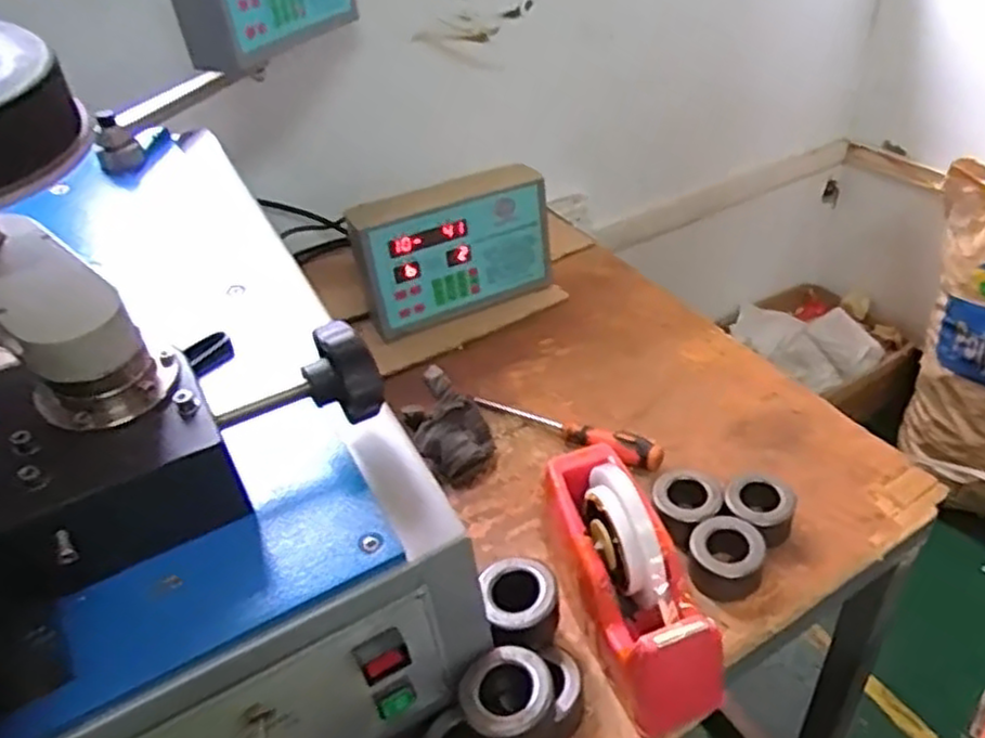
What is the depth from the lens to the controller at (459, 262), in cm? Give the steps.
Edge pixels: (356, 262), (546, 207)
Real size across the line of sight ≈ 23.9 cm
Size in pixels = sqrt((546 - 356)^2 + (262 - 207)^2) = 198 px
Focal length ≈ 770 px
Distance = focal length * real size / size in pixels = 770 * 23.9 / 198 = 92.9 cm
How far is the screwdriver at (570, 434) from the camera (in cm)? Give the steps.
Edge pixels: (473, 396), (662, 463)
Real size across the line of sight ≈ 20.1 cm
Size in pixels = sqrt((662 - 473)^2 + (463 - 396)^2) = 201 px
Distance = focal length * real size / size in pixels = 770 * 20.1 / 201 = 77.0 cm
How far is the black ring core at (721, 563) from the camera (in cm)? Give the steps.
Edge pixels: (725, 514), (725, 602)
Real size across the line of sight ≈ 7.2 cm
Size in pixels = 602 - 514 = 88 px
Distance = focal length * real size / size in pixels = 770 * 7.2 / 88 = 63.0 cm
